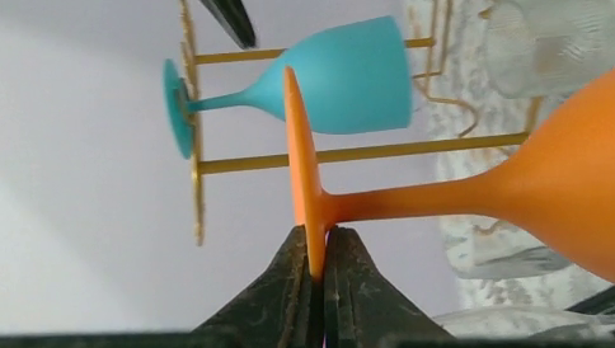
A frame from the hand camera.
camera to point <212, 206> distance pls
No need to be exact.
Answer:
~82 cm.
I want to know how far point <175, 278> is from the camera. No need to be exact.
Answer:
~80 cm.
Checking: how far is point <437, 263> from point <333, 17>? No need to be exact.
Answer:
~43 cm.
